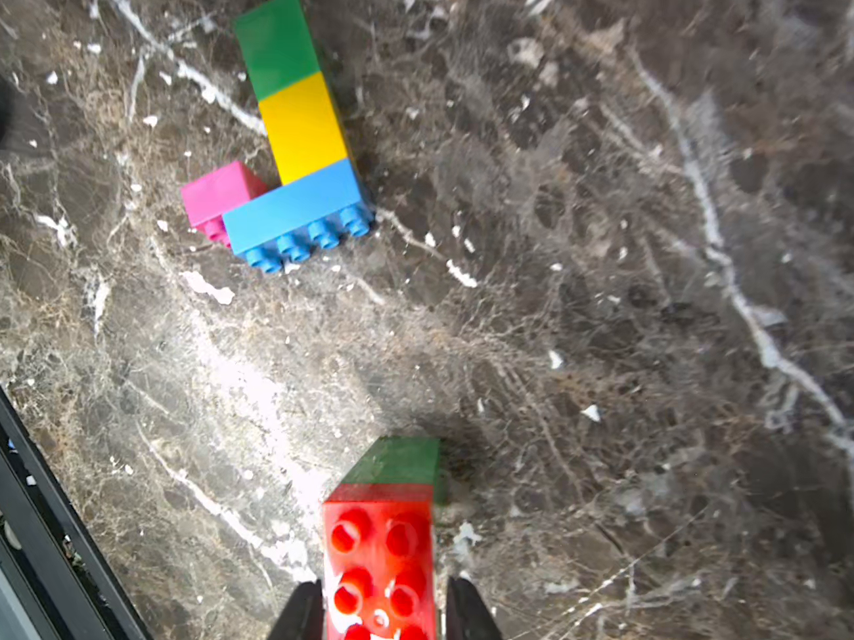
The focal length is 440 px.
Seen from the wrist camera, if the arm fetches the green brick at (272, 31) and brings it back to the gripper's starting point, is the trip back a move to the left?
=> No
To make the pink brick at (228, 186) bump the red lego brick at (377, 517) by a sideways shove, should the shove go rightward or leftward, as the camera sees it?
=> Rightward
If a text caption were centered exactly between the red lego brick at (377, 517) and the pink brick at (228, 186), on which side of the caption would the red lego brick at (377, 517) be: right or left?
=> Right
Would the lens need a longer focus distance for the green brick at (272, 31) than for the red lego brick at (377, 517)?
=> Yes
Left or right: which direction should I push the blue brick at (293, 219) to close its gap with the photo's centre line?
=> Right
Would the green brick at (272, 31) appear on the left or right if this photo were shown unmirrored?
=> Left
